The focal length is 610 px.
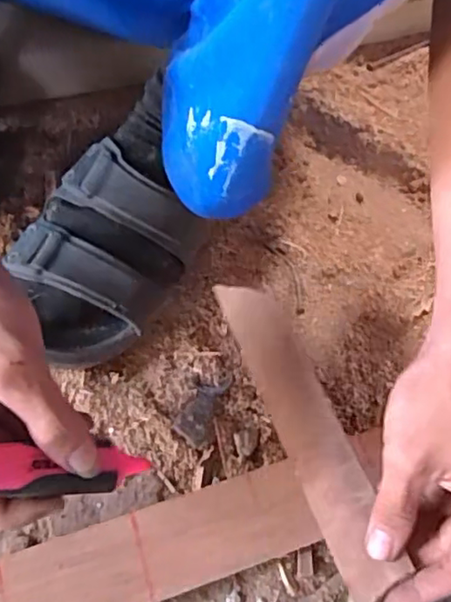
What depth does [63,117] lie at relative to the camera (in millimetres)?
528

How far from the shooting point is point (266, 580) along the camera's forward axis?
365mm

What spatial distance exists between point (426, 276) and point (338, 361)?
10.7cm

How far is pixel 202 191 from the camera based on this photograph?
32.8cm

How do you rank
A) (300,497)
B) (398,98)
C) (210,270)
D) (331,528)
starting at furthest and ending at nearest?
(398,98) > (210,270) > (300,497) > (331,528)

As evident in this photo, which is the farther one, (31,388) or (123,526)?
(123,526)

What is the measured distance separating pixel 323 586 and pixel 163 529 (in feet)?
0.337

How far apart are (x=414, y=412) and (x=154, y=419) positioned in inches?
6.94

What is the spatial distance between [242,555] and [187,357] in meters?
0.141

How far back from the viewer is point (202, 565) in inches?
13.95

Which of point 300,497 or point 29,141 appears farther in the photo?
point 29,141

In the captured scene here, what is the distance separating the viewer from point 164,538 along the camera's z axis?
359mm

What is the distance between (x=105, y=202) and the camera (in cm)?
41.0

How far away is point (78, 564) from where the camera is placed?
13.72 inches

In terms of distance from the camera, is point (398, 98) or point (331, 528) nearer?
point (331, 528)

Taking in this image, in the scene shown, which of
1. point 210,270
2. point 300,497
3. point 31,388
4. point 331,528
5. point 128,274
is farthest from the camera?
point 210,270

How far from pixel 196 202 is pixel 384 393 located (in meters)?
0.203

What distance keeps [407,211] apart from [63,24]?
319mm

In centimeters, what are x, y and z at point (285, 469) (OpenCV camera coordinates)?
(3.8, 10.6, 37.7)

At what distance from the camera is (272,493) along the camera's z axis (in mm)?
372

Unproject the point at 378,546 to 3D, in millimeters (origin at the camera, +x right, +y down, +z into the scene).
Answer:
(79, 127, 308)

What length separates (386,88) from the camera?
60.0 centimetres

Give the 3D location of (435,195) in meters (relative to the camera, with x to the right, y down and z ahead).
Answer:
(0.110, -0.055, 0.319)
